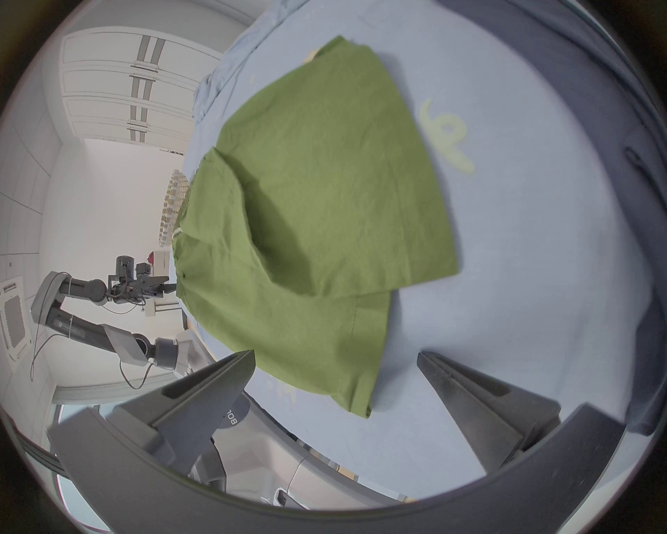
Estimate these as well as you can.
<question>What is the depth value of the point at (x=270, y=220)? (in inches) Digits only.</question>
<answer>5.7</answer>
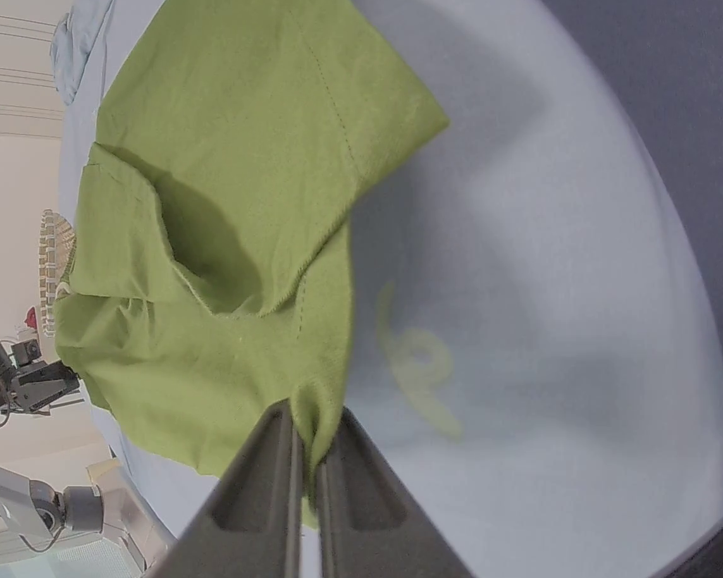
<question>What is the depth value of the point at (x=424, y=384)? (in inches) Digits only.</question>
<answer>4.0</answer>
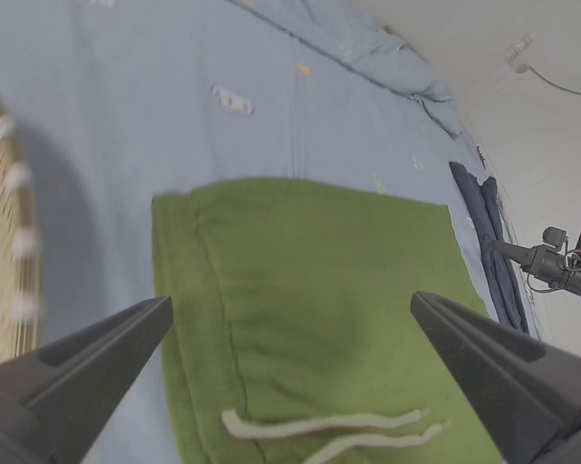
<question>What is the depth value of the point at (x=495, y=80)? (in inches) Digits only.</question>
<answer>35.0</answer>
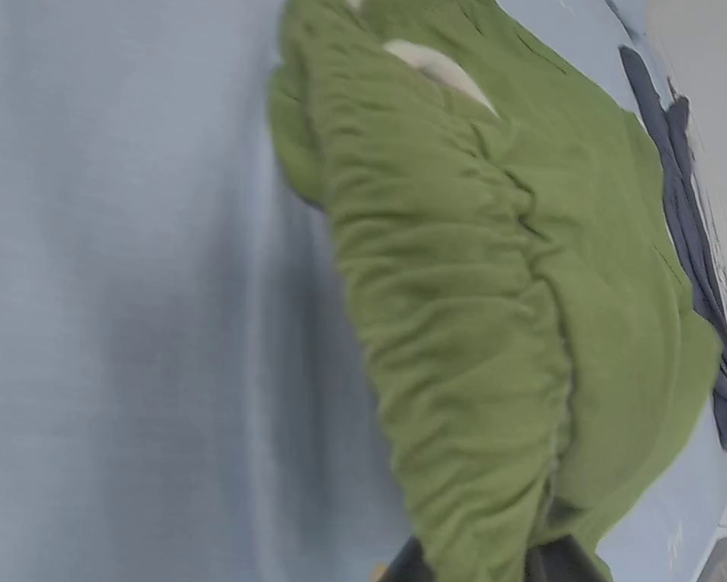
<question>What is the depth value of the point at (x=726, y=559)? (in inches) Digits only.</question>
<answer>11.2</answer>
